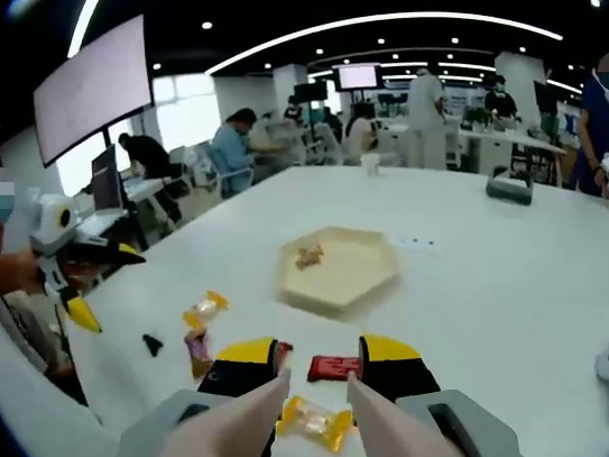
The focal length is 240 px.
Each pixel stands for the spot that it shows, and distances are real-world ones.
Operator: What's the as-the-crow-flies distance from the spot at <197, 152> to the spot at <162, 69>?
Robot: approx. 2.12 m
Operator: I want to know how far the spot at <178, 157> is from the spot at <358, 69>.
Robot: approx. 2.38 m
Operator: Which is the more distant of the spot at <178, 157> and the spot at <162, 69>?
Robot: the spot at <162, 69>
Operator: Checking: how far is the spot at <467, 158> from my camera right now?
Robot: approx. 2.30 m
